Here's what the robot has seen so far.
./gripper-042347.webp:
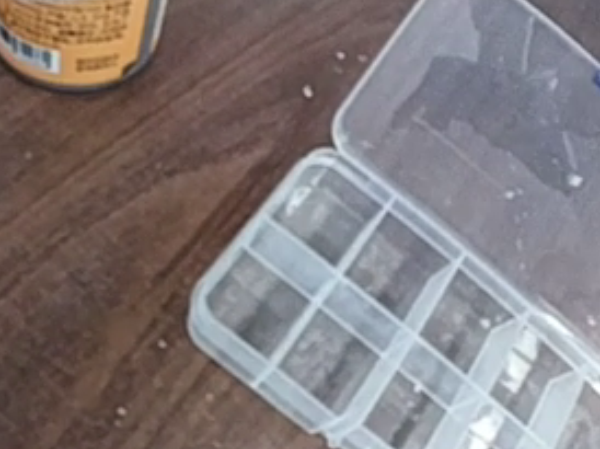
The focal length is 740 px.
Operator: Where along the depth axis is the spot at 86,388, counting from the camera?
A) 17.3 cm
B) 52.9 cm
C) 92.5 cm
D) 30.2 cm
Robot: A
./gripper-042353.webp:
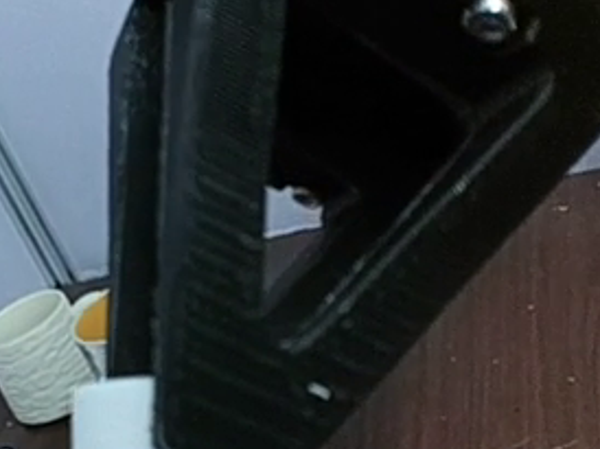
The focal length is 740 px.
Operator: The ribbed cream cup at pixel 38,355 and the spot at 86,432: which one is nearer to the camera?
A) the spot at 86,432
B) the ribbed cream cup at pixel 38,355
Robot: A
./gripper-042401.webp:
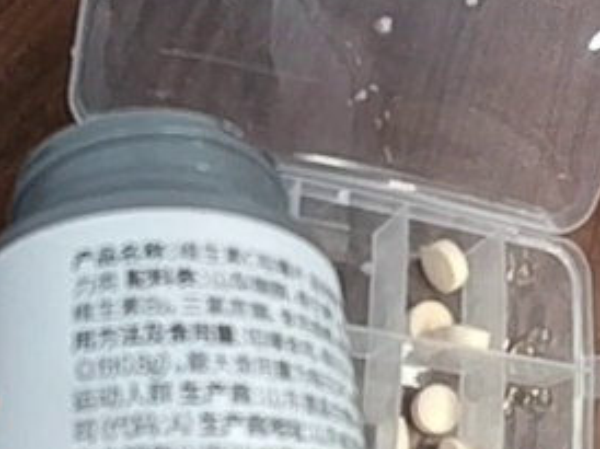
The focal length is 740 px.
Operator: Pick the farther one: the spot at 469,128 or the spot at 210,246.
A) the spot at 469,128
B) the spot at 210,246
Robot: A
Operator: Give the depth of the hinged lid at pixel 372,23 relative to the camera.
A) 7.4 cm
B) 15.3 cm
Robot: B
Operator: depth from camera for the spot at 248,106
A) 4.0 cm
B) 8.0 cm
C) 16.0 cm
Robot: C
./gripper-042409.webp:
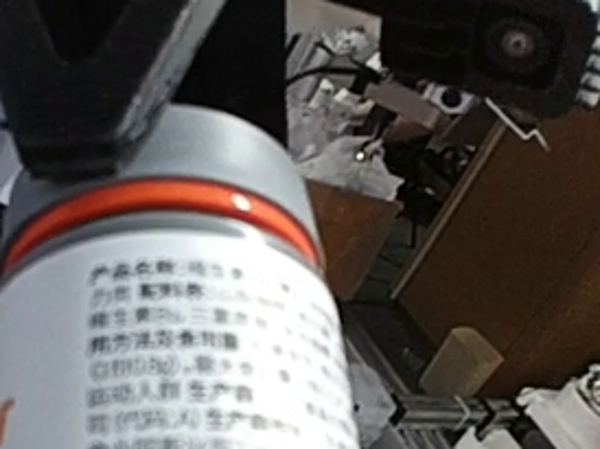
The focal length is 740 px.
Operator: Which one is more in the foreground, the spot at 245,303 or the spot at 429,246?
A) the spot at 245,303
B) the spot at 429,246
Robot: A
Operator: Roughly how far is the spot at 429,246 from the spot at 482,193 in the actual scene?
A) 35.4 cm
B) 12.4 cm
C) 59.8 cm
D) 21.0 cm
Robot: A
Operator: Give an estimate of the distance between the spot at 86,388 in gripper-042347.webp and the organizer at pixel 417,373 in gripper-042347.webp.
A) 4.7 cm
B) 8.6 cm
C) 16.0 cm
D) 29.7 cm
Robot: B
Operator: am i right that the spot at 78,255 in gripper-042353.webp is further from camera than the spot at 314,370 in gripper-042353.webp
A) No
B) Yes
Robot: B
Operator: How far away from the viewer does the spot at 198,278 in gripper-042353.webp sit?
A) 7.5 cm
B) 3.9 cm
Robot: A
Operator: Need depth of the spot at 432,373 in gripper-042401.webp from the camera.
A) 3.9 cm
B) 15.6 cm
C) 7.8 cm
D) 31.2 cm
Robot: B
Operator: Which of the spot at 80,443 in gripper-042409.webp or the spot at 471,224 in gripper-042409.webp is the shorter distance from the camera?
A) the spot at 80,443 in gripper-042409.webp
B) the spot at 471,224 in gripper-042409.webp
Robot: A
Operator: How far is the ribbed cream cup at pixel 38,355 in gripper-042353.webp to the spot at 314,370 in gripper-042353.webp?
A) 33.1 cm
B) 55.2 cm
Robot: B
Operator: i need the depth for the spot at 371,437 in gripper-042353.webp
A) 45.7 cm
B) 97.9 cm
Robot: A
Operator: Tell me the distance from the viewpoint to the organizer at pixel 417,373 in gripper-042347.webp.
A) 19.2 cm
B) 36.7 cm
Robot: A
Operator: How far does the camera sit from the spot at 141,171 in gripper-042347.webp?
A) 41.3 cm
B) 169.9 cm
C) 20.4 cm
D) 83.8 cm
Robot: C
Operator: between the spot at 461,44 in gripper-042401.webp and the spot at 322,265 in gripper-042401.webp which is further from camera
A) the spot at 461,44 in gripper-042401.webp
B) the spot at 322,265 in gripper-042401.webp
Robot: A
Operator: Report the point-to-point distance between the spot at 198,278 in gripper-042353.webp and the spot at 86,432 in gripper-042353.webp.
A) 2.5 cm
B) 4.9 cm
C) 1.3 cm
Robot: A
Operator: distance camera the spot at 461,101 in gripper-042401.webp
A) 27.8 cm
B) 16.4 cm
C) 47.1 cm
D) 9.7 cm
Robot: B
